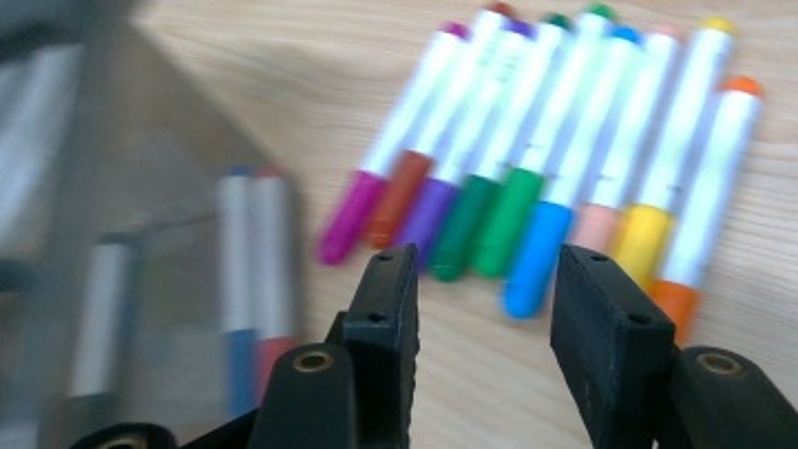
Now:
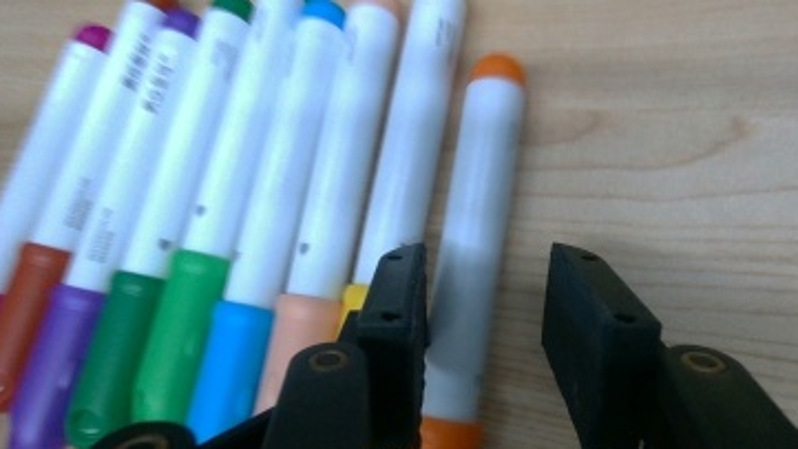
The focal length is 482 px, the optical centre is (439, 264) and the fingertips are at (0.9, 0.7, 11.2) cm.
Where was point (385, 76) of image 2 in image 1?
[666, 81]
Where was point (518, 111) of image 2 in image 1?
[757, 117]
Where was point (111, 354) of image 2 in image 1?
[462, 222]
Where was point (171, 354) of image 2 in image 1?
[503, 228]
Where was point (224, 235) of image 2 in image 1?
[544, 163]
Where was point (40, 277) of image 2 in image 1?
[415, 171]
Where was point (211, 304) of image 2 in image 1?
[532, 202]
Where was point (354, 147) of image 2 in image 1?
[644, 121]
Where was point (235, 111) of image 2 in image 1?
[560, 90]
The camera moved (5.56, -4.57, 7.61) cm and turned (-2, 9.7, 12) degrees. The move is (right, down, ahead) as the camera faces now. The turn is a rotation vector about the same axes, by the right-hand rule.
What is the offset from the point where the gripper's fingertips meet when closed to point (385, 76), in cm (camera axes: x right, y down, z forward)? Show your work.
In image 1: (666, 81)
Lens distortion: small
Corrected for the turn = (666, 81) rotated by (2, -9.7, -12) degrees = (534, 39)
Disparity in x = 534 - 385 = 149 px
Pixels from centre = 534 - 439 = 95 px
Depth = (focal length * move right - pixels from centre * move ahead) / disparity = (482 * 5.56 - 95 * 7.61) / 149 = (2679.92 - 722.95) / 149 = 1956.97 / 149 = 13.1 cm
Right of the camera = (x - centre x) * depth / focal length = (385 - 439) * 13.1 / 482 = -1.5 cm
Down from the camera = (y - centre y) * depth / focal length = (76 - 264) * 13.1 / 482 = -5.1 cm
From the fingertips = (right, down, depth) - fingertips = (-1.5, -5.1, 13.1) - (0.9, 0.7, 11.2) = (-2.4, -5.8, 1.9) cm
Is that point where the fingertips would close? no
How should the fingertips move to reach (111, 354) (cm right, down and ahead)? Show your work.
In image 1: (462, 222)
Lens distortion: small
Corrected for the turn = (462, 222) rotated by (2, -9.7, -12) degrees = (369, 209)
Disparity in x = 369 - 111 = 258 px
Pixels from centre = 369 - 439 = -70 px
Depth = (focal length * move right - pixels from centre * move ahead) / disparity = (482 * 5.56 - (-70) * 7.61) / 258 = (2679.92 - (-532.7)) / 258 = 3212.62 / 258 = 12.5 cm
Right of the camera = (x - centre x) * depth / focal length = (111 - 439) * 12.5 / 482 = -8.5 cm
Down from the camera = (y - centre y) * depth / focal length = (354 - 264) * 12.5 / 482 = 2.3 cm
From the fingertips = (right, down, depth) - fingertips = (-8.5, 2.3, 12.5) - (0.9, 0.7, 11.2) = (-9.4, 1.6, 1.3) cm
Is that point where the fingertips would close? no
